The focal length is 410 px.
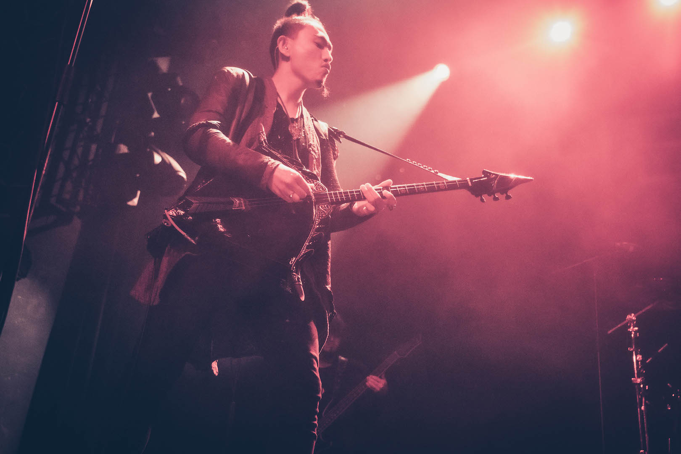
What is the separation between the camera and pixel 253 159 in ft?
4.99

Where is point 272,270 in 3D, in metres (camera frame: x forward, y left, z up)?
(1.58, 0.26, -0.17)

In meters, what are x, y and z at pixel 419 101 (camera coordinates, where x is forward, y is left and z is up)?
(4.40, -0.84, 1.34)

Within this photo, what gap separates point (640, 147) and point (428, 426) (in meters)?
3.84

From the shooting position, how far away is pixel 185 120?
3.17 meters

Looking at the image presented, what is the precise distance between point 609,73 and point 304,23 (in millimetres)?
3878

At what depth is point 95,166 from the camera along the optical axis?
114 inches

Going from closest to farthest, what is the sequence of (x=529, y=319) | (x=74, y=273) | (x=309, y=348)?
(x=309, y=348) < (x=74, y=273) < (x=529, y=319)

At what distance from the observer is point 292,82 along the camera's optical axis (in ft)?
6.67

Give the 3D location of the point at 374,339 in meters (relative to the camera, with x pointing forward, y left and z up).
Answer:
(3.96, -0.33, -1.08)

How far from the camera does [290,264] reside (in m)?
1.62

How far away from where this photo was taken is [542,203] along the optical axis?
14.5ft

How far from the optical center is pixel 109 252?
2838mm

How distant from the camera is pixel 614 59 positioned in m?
4.35

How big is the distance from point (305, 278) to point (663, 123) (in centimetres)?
492

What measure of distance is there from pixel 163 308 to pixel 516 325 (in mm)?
3762

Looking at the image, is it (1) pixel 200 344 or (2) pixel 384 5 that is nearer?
(1) pixel 200 344

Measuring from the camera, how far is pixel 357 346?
394 centimetres

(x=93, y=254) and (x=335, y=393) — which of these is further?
(x=335, y=393)

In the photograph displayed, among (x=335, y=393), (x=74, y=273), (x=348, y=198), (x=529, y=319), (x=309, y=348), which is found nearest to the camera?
(x=309, y=348)

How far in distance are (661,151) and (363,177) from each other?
3.45 m

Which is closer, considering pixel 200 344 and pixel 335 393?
pixel 200 344

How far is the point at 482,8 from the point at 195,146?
12.5 feet
